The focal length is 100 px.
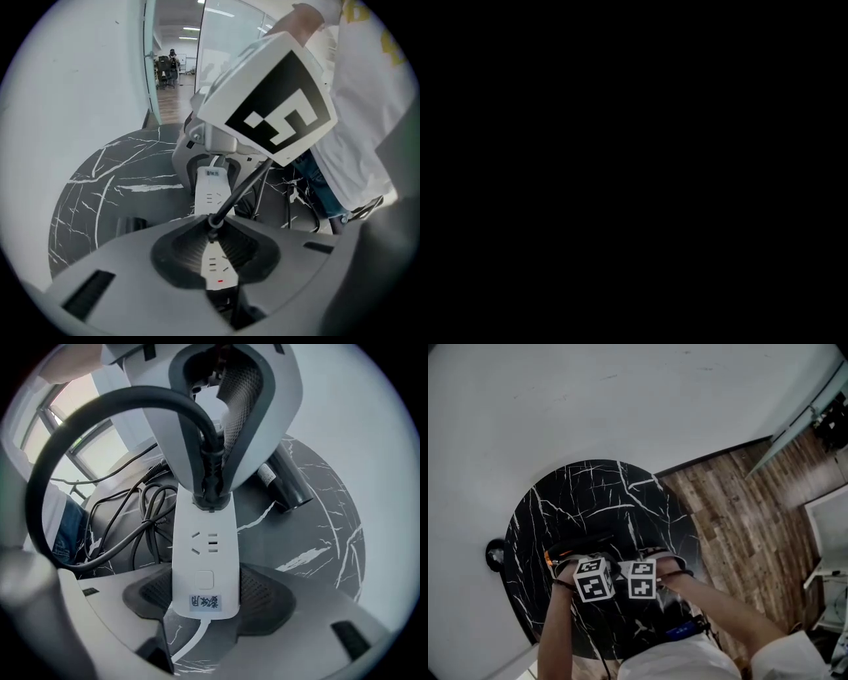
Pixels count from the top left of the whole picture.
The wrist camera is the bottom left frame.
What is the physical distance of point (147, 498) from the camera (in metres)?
0.154

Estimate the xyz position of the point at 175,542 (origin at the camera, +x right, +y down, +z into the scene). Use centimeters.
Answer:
(-3.1, 2.7, 8.6)

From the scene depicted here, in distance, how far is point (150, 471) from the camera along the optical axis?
16.6 cm

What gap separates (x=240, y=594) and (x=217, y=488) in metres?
0.088

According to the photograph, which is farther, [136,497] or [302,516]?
[136,497]

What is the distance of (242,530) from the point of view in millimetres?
119

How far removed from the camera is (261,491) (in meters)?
0.145

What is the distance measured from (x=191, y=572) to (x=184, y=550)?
0.020m

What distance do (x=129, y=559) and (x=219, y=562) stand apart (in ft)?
0.417

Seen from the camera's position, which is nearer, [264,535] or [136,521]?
[264,535]

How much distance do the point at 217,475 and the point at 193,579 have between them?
0.082 metres

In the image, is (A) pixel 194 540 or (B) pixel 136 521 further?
(B) pixel 136 521

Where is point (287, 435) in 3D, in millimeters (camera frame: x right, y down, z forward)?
(313, -311, 279)

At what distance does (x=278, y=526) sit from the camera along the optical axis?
0.386 ft

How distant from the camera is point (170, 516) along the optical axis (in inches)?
5.25

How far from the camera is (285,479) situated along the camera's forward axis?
10.0cm

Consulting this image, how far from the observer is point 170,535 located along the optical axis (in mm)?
121

